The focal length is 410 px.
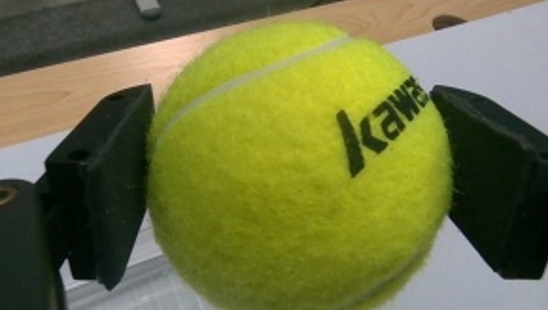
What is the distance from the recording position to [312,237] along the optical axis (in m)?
0.08

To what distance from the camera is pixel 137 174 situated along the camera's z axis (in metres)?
0.10

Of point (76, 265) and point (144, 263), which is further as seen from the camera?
point (144, 263)

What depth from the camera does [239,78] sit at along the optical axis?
8.3 centimetres

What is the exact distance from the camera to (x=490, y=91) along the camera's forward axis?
37.0 centimetres

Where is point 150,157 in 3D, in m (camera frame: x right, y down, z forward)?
(-0.029, 0.001, 0.096)

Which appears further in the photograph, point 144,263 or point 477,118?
point 144,263

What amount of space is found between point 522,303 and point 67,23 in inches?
61.70

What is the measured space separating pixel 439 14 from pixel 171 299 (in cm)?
42.9

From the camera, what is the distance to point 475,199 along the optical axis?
0.09 m

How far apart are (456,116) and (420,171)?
0.03m

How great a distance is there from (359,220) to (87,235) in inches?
2.07

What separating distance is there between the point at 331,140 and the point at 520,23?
1.535 ft

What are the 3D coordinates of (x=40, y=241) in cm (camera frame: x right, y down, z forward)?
(-3.7, 1.4, 6.4)

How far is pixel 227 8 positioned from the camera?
1.57 meters

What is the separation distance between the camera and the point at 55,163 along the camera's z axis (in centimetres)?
7.4

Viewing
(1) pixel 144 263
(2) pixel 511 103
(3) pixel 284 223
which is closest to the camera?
(3) pixel 284 223

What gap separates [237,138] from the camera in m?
0.08

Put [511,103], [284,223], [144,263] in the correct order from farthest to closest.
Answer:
[511,103]
[144,263]
[284,223]

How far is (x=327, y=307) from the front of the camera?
0.08 metres

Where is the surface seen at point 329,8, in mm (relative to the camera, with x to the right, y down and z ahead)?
(63, -166, 464)

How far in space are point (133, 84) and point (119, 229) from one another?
11.90 inches

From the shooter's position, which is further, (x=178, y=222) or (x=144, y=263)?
(x=144, y=263)
